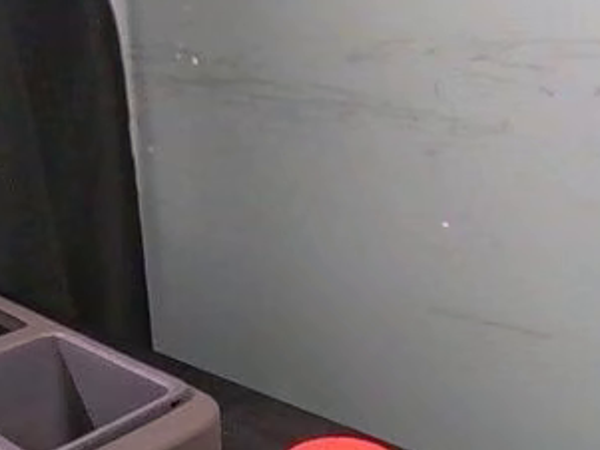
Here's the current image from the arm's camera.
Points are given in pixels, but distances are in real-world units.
The distance separating point 479,331 and point 361,361 is roughly 15.4cm.
The depth at point 303,66 is 81.4cm.
Looking at point 561,259 and point 252,210, the camera sits closer to point 561,259.
Looking through the camera, point 479,331 is about 77.2cm away.
Seen from the camera, point 361,361 lies at a depth of 87.3cm.
The depth at point 182,317 is 103.5cm.
From where the picture was taken, point 405,30 is about 73.4cm away.
A straight line from point 405,30 to point 182,317 would be 49.7cm long.
